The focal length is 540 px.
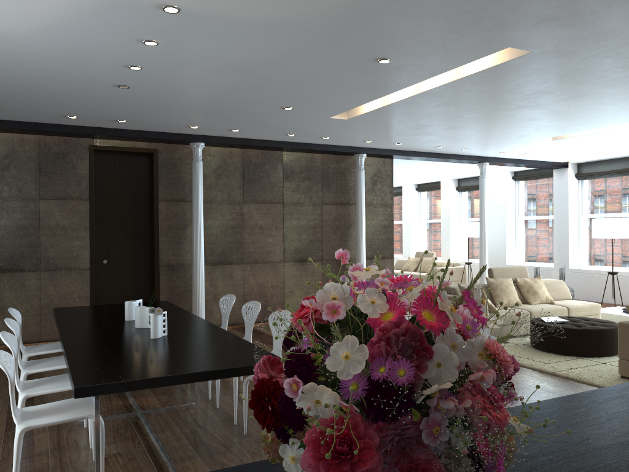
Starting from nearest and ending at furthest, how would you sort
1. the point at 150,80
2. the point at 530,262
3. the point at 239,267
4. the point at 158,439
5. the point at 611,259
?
the point at 158,439 → the point at 150,80 → the point at 239,267 → the point at 611,259 → the point at 530,262

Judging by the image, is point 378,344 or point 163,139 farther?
point 163,139

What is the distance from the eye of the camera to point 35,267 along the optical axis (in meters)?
7.59

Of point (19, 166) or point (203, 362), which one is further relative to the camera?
point (19, 166)

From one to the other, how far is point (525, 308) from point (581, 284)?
4.70m

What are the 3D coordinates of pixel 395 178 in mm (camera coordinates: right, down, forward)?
(2257, -1605, 15219)

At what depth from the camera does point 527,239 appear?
1343 cm

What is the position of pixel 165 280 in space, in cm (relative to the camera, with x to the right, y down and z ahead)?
(-230, 69, 841)

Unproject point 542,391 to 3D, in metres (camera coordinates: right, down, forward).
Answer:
(2.14, 1.46, 5.12)

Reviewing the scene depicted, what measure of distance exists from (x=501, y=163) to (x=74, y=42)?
8.93m

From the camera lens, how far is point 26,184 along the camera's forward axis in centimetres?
753

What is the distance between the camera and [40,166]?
25.0 ft

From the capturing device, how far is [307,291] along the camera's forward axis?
953cm

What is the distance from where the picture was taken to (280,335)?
465 centimetres

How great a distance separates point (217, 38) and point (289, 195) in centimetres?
529

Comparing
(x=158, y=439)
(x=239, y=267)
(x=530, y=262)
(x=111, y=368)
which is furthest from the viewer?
(x=530, y=262)

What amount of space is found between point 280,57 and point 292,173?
4.81 m

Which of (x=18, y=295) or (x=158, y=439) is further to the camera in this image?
(x=18, y=295)

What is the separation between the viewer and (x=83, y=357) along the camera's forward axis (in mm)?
3452

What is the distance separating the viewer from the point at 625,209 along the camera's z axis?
36.8 feet

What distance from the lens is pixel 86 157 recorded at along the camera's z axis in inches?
310

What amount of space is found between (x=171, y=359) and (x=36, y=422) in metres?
0.81

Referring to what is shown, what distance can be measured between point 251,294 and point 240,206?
1.48 meters
